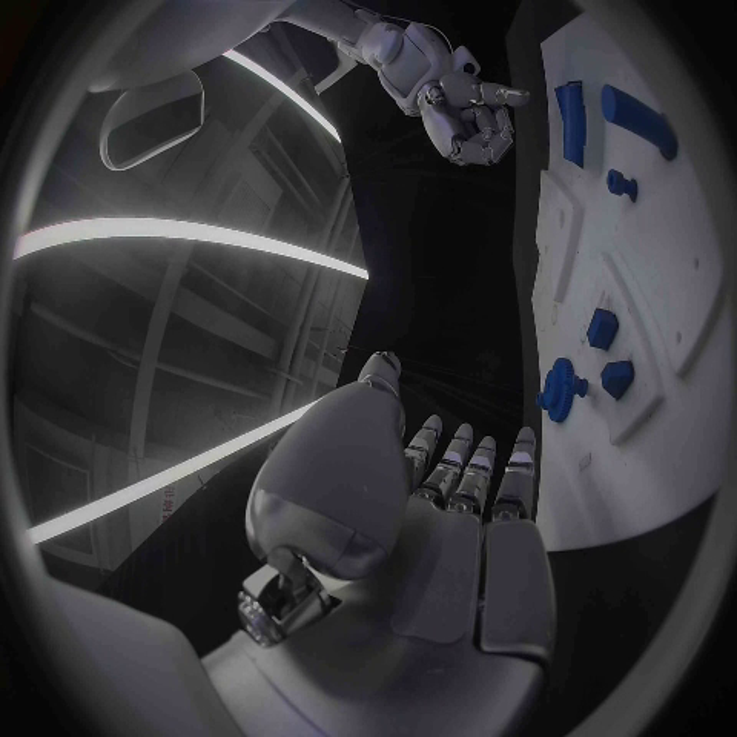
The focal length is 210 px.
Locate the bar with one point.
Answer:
[573,123]

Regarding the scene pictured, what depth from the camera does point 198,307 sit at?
61.30 inches
